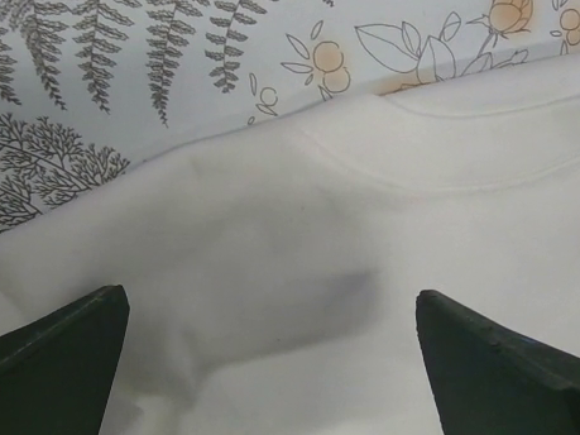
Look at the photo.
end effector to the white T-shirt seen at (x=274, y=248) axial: 2.7 cm
